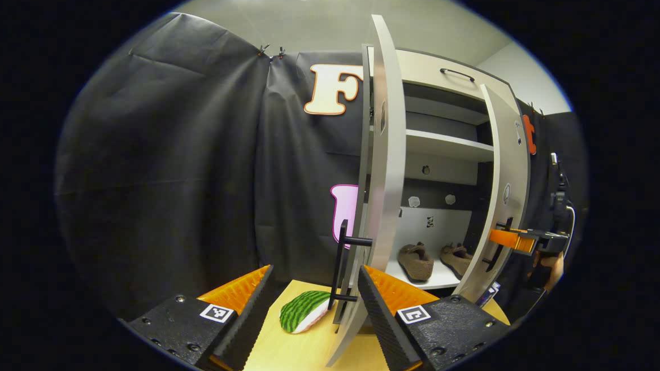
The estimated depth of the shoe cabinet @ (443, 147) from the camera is 0.435 m.
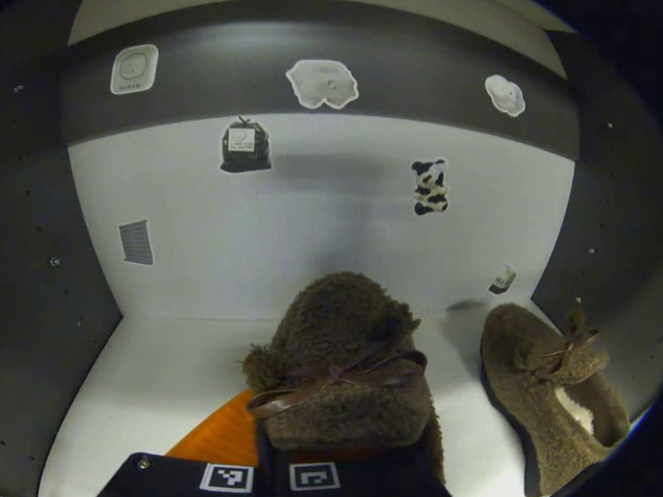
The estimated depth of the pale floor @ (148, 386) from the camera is 0.160 m.
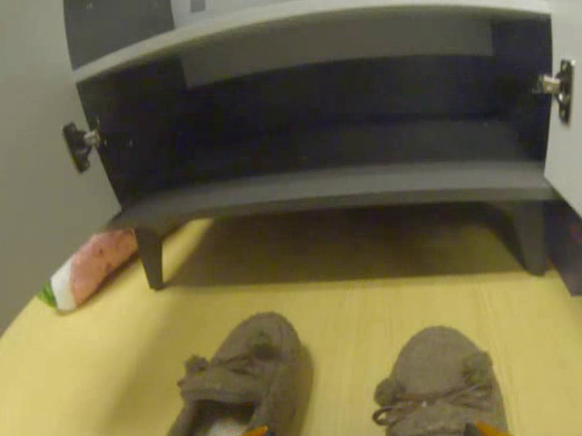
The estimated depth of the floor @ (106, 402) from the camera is 0.311 m.
